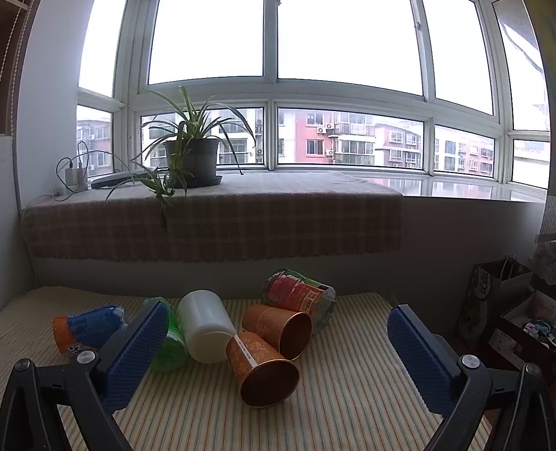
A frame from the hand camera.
What's the length of the vector from the red can near <297, 296> to the spot at pixel <493, 305> in metres? Number only.
0.569

What's the length of the vector from the spot at pixel <206, 42> to the white cup near <205, 326> in metres? Number only.
1.320

What's the length of the vector from the spot at pixel <307, 66> to the spot at pixel <308, 321> in metres? Number only.
1.250

What's the length of the vector from the spot at pixel <408, 112> to the spot at pixel <365, 162> in metres? Number only.
0.396

Is the distance from the camera to the spot at pixel <365, 162> smaller than the distance from the camera to the red can near <297, 296>? True or false?
false

What distance separates the white cup near <205, 326> from the camera in metres? Number only.
0.306

please estimate depth for the spot at pixel <308, 321>
(in metres) Number only.
0.356

